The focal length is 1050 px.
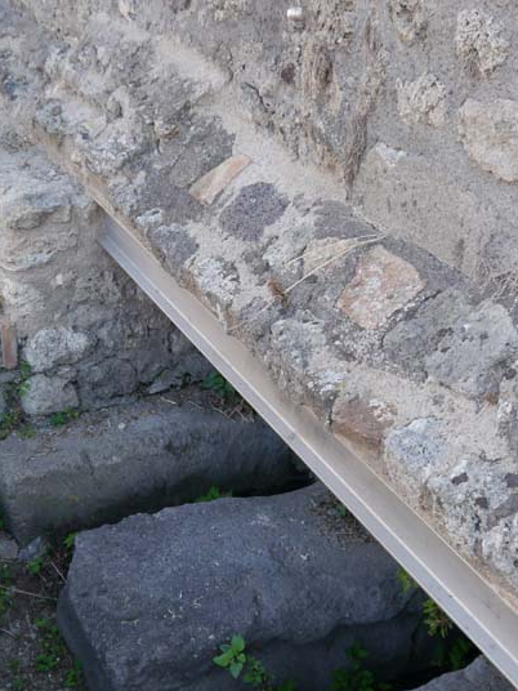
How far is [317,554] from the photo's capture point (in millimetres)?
3090

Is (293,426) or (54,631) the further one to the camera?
(54,631)

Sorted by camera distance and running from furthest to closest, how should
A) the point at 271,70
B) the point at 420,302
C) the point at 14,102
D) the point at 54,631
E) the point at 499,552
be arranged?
the point at 14,102
the point at 54,631
the point at 271,70
the point at 420,302
the point at 499,552

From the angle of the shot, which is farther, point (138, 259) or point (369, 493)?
point (138, 259)

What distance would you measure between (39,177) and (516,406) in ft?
6.98

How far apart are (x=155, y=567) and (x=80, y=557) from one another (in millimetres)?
240

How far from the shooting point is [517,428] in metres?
1.82

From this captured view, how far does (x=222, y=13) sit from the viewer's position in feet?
9.26

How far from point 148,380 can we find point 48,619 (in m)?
0.96

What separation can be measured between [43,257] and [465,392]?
1.87 m

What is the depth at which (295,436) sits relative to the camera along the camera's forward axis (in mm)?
2378

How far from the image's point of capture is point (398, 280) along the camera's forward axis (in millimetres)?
2220

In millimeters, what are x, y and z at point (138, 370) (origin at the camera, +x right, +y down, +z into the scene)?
(-434, 91, 3762)

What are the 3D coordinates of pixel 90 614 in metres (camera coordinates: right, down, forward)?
(-0.48, 0.77, 2.94)

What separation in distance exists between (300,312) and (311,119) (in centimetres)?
51

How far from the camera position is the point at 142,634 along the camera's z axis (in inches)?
112

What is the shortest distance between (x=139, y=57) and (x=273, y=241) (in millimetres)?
986

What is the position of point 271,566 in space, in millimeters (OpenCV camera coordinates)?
(36, 648, 3034)

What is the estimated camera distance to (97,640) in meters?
2.87

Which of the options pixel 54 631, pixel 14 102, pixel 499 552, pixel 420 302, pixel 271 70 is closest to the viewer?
pixel 499 552

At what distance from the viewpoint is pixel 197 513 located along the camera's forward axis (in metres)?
3.24

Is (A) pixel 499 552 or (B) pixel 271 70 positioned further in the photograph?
(B) pixel 271 70

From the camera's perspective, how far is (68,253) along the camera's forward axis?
11.3 feet
